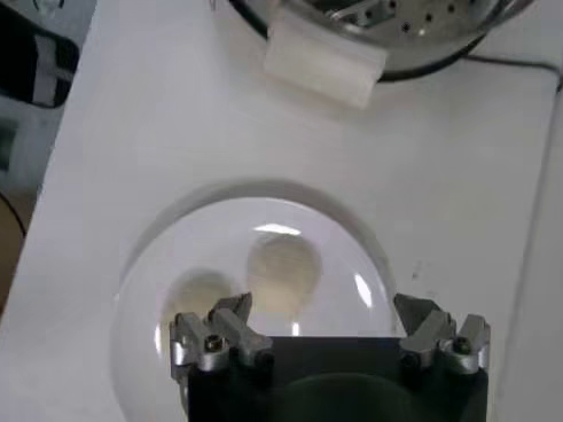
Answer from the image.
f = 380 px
| estimated depth of the plate located at (138, 310) | 16.2 inches |
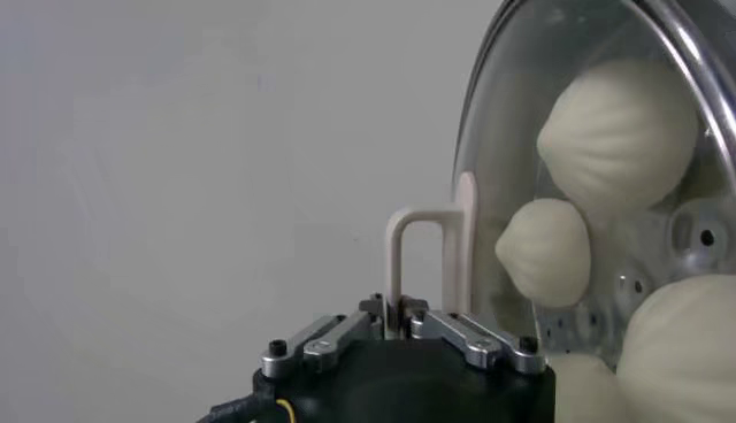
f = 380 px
| estimated depth of the spot at (84, 346) | 22.7 inches |
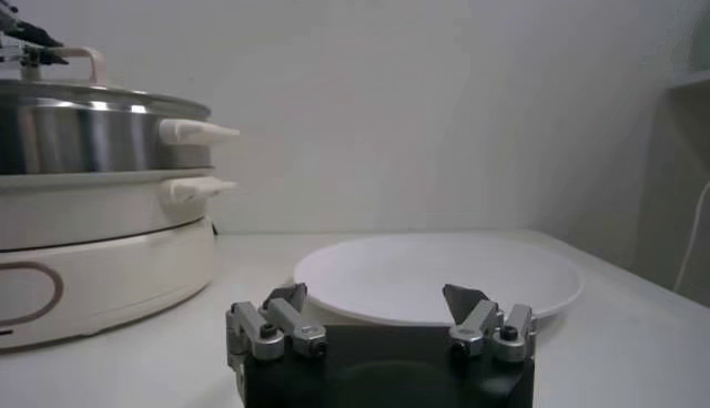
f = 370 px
| estimated depth of the spot at (273, 87) | 28.8 inches |
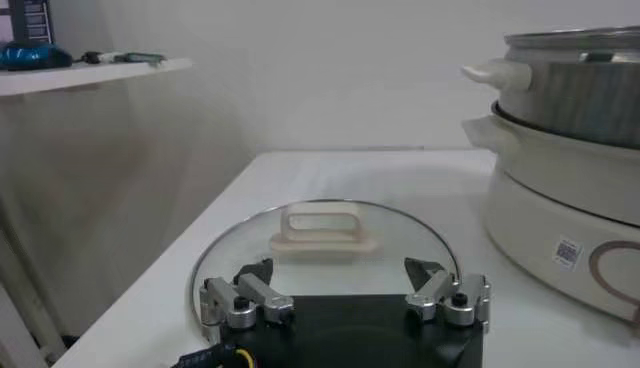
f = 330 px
| estimated depth of the spot at (581, 285) | 10.4 inches |
